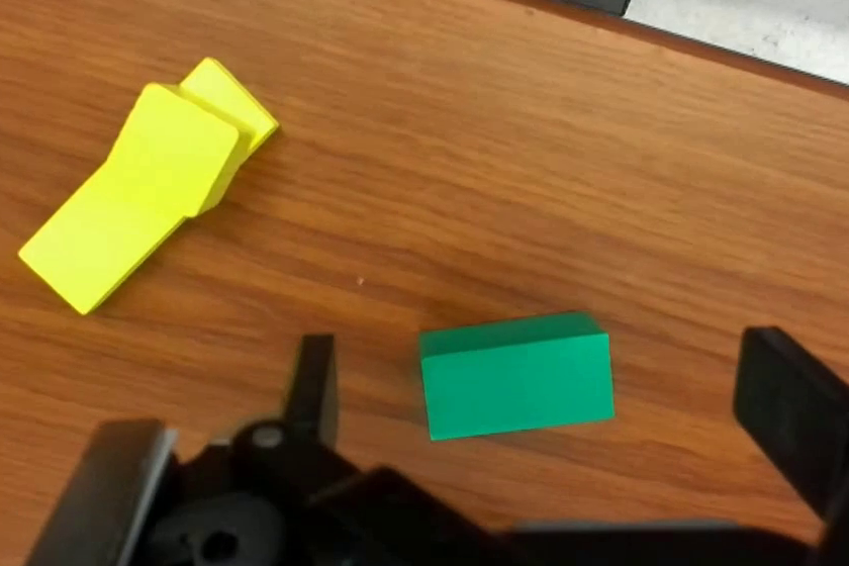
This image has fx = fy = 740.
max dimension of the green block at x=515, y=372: 5.6cm
